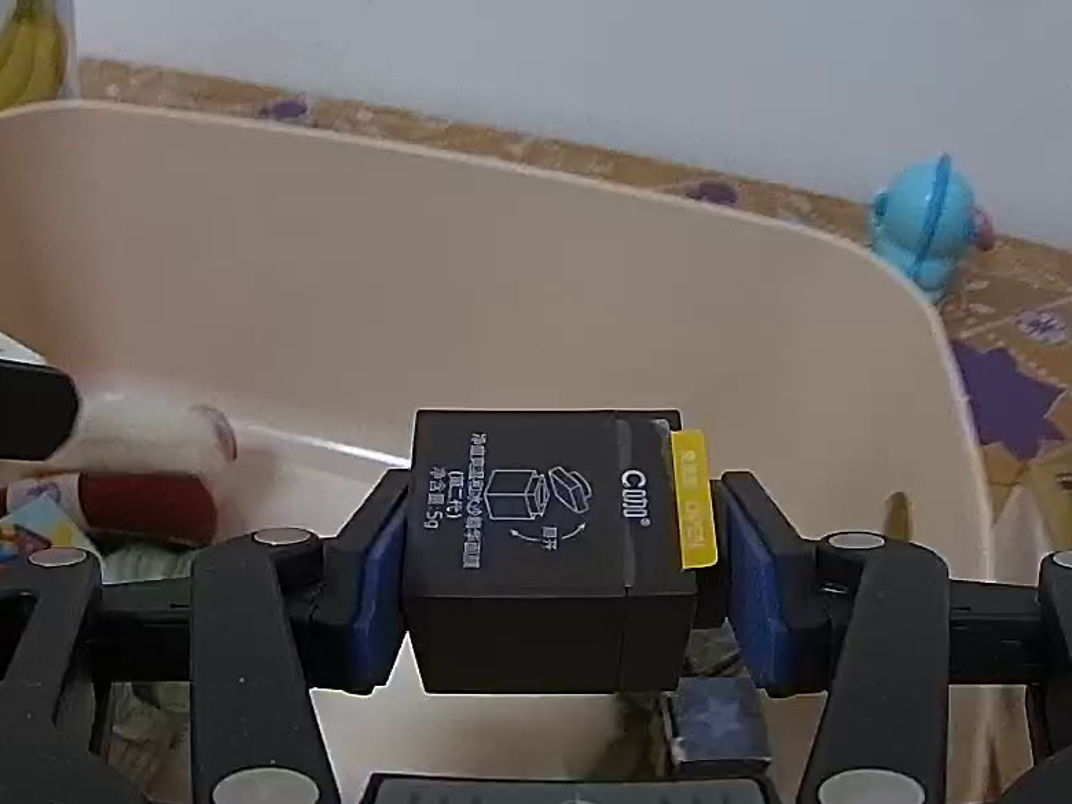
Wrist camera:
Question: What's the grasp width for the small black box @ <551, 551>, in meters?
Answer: 0.033 m

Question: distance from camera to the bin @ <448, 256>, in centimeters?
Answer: 30.5 cm

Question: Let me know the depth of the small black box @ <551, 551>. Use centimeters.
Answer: 11.8 cm

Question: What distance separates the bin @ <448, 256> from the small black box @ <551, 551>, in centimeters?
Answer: 19.3 cm

